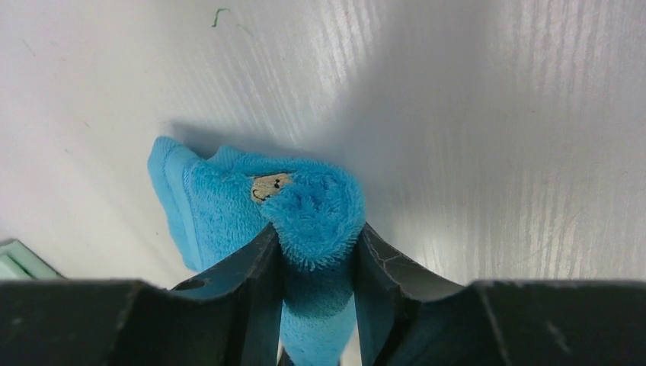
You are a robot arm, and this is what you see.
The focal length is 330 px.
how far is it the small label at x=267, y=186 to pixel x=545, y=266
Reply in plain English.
Between the small label at x=267, y=186 and pixel x=545, y=266, the distance is 0.125 m.
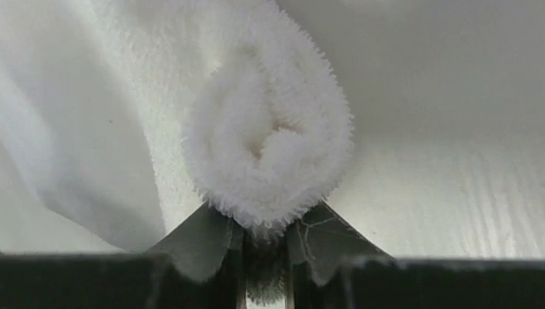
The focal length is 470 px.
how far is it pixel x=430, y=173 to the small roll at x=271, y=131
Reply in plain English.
Between pixel x=430, y=173 and the small roll at x=271, y=131, the distance is 0.054 m.
